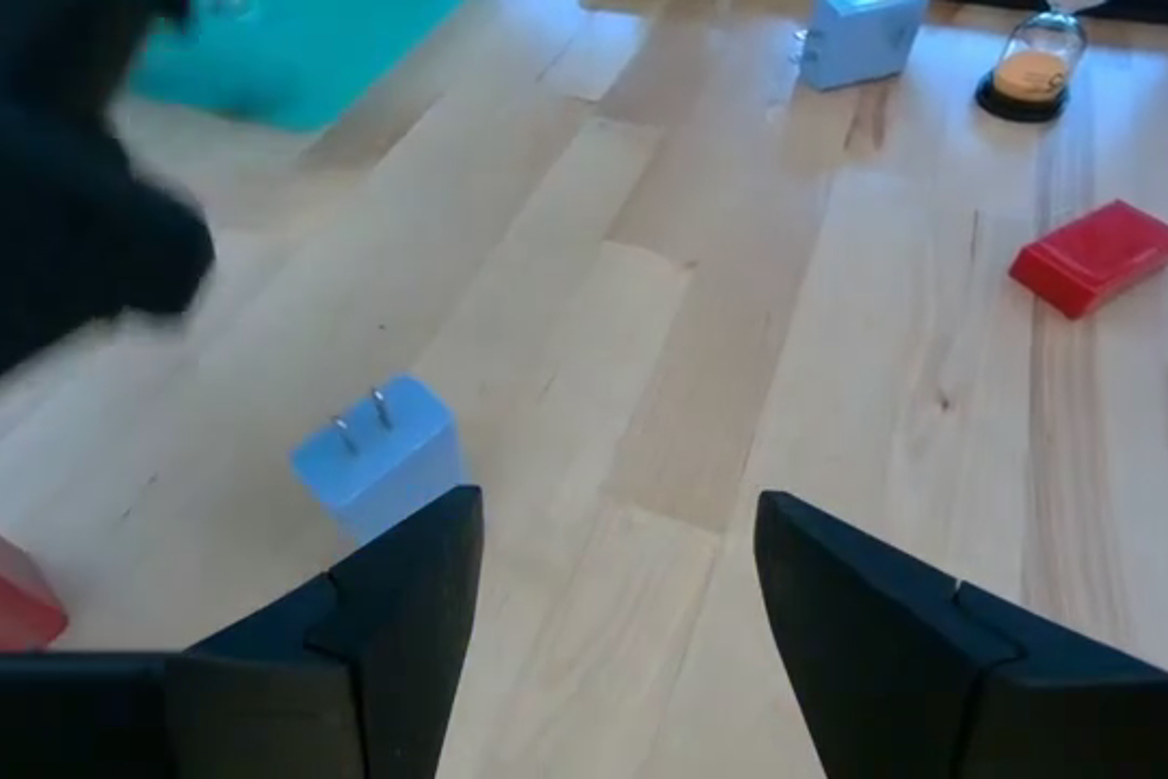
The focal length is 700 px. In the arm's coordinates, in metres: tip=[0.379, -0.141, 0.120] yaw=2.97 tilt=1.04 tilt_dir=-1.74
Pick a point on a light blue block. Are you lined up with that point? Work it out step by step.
Light blue block: at (379, 451)
Spot straight below the gripper: (589, 734)
Gap right in the image ≈ -0.061 m
Gap up in the image ≈ 0.065 m
Image right, in the arm's axes = (cos(yaw), sin(yaw)) = (cos(2.97), sin(2.97)) = (-0.985, 0.171)
Image up, in the arm's axes = (-sin(yaw), cos(yaw)) = (-0.171, -0.985)
Move = gap right × image right + gap up × image up = -0.061 × (-0.985, 0.171) + 0.065 × (-0.171, -0.985) = (0.049, -0.074) m
Goal = tip + move = (0.379, -0.141) + (0.049, -0.074) = (0.428, -0.215) m
Length of the move = √(0.049² + (-0.074)²) = 0.089 m
Lined up (within 0.02 m)? 0.089 ≥ 0.02, so no
